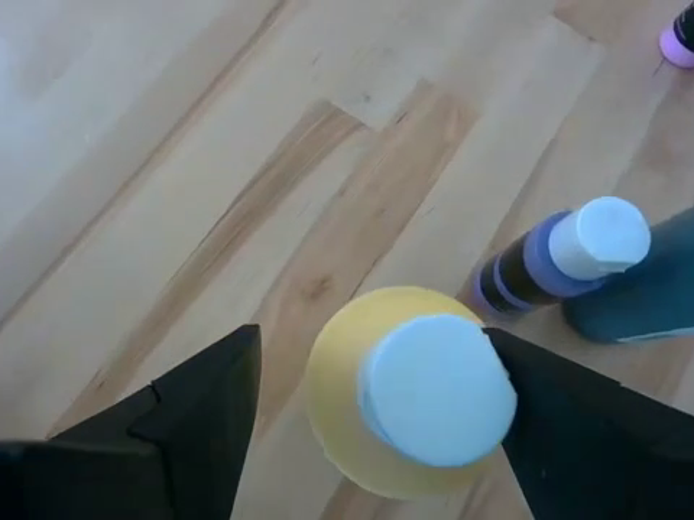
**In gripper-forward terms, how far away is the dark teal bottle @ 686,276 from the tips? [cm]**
Estimated 6.9 centimeters.

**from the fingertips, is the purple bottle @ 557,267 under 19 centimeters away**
yep

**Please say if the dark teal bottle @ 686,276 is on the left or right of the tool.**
For the dark teal bottle @ 686,276, it's right.

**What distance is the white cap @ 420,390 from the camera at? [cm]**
Roughly 8.5 centimeters from the viewpoint.

